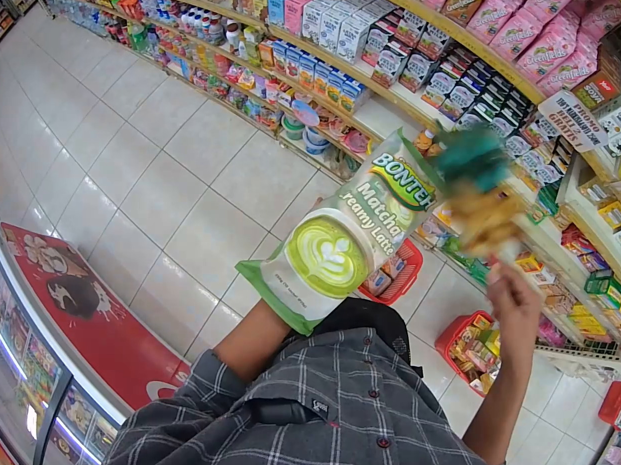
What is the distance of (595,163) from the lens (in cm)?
37.1

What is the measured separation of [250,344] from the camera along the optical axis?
1.200 feet

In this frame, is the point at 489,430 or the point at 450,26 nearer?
the point at 489,430

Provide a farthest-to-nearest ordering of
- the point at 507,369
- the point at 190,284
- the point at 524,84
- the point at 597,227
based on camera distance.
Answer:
the point at 190,284 > the point at 597,227 > the point at 524,84 > the point at 507,369

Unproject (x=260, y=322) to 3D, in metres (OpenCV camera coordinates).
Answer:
(-0.066, 0.114, 0.385)

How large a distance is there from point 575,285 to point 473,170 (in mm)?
804

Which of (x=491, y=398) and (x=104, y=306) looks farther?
(x=104, y=306)

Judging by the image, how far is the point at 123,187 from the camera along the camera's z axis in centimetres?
131.5

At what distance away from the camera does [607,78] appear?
26.2 cm

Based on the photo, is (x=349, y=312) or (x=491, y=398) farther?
(x=349, y=312)

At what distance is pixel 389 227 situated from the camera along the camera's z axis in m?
0.359

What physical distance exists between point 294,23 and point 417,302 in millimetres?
1189

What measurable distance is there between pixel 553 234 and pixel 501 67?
59.8 centimetres

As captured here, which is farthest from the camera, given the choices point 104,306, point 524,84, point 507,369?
point 104,306

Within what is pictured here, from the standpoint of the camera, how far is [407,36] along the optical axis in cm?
54.9

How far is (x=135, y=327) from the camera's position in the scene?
3.480 ft

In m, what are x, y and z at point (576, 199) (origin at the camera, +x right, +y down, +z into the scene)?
(0.609, -0.094, 0.516)

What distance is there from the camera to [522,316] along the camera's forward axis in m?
0.294

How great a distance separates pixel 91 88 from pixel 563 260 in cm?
247.2

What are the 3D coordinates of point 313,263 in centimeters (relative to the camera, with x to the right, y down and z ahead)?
(0.3, 3.5, 34.3)

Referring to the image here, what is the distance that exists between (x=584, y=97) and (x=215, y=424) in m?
0.665

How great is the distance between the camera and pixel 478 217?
300mm

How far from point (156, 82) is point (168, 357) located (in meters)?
1.402
